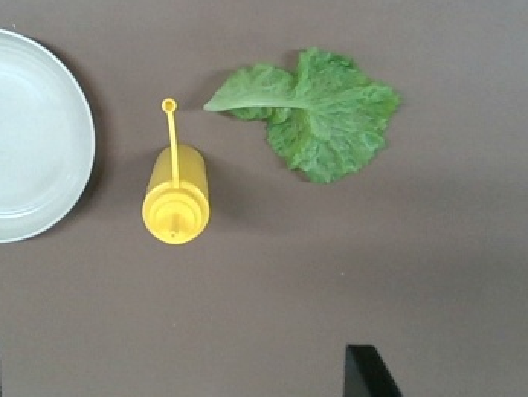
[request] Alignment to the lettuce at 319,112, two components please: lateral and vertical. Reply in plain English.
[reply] Slide 11 cm to the right and 4 cm up.
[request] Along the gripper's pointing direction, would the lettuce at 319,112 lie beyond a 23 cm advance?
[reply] Yes.
